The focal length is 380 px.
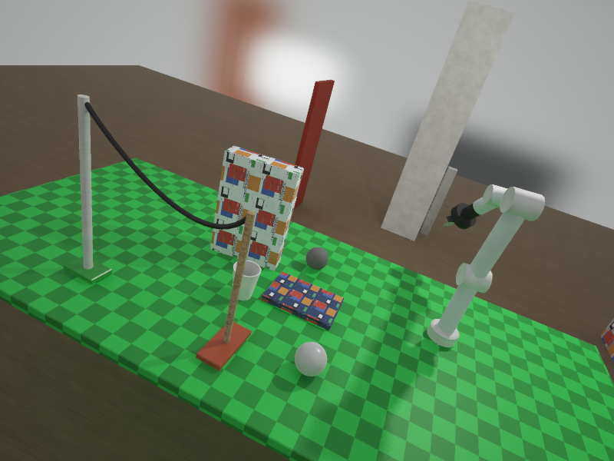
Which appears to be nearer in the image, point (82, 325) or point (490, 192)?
point (82, 325)

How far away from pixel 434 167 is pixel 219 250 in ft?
6.652

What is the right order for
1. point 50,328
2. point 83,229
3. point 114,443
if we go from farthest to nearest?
1. point 50,328
2. point 114,443
3. point 83,229

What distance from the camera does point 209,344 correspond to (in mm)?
775

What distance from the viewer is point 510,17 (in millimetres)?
2228

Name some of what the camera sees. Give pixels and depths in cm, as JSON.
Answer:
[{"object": "cup", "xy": [248, 280], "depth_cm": 89.8}, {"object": "book", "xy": [304, 300], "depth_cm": 97.2}, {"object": "ball", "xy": [317, 258], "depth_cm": 109.2}]

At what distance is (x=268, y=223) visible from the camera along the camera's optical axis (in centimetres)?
101.3

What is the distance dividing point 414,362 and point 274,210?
500mm

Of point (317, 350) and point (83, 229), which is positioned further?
point (83, 229)

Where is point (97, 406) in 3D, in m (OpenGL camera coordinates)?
(-0.685, -0.575, -1.258)

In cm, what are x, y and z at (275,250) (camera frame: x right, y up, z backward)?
(-8.7, -5.3, -104.3)

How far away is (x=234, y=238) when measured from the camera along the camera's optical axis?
105.7 centimetres

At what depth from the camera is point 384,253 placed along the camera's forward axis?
264.9 cm

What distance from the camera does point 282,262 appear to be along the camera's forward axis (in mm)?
1123

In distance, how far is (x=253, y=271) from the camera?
950 millimetres

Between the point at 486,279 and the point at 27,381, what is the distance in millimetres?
1448

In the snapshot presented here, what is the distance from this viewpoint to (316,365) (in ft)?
2.467

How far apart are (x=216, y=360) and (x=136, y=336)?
171 mm
